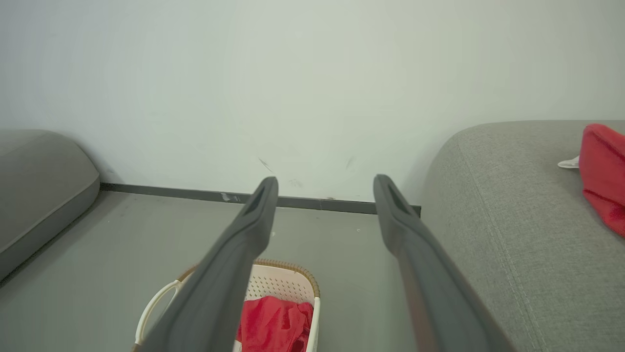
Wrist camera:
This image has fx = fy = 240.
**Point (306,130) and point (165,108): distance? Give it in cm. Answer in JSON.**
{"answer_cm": 41.9}

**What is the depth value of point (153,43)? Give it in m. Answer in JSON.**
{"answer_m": 0.558}

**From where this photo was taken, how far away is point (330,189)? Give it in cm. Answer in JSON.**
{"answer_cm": 69.7}

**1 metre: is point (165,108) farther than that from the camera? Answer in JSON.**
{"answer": false}

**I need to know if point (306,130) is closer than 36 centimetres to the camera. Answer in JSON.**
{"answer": false}

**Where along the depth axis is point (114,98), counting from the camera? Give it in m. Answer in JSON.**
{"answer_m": 0.699}

